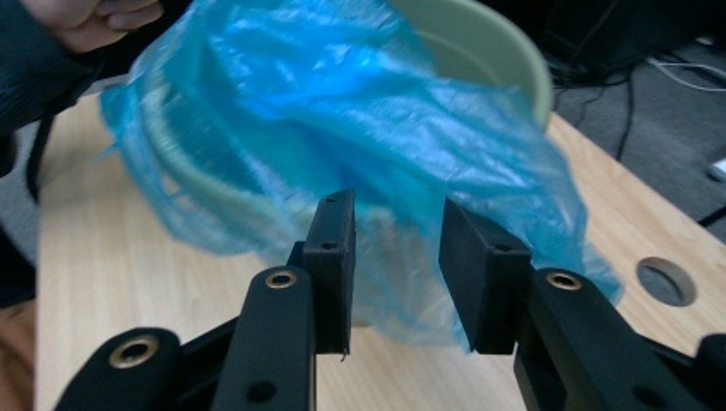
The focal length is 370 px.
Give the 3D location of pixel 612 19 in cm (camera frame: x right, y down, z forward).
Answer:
(86.3, -64.0, 127.5)

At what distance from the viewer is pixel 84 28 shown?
26.1 centimetres

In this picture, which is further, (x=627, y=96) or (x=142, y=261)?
(x=627, y=96)

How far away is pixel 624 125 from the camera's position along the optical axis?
1371 mm

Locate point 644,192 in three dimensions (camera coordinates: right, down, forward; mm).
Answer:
(307, -13, 402)

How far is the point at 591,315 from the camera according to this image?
59 mm

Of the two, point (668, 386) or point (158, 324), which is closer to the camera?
point (668, 386)

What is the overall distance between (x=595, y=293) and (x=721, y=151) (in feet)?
5.664

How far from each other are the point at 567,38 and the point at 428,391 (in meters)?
1.529

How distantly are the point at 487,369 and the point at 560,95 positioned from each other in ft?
4.857

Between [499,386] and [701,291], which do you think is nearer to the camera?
[499,386]

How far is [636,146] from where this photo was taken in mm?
1305

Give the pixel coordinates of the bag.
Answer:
(326, 103)

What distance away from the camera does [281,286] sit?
0.220ft

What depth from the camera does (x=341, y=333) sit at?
77 mm

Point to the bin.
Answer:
(488,52)

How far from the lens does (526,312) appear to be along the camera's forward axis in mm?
70

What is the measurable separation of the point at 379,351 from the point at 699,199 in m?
1.356

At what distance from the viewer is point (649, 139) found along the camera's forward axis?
1325mm
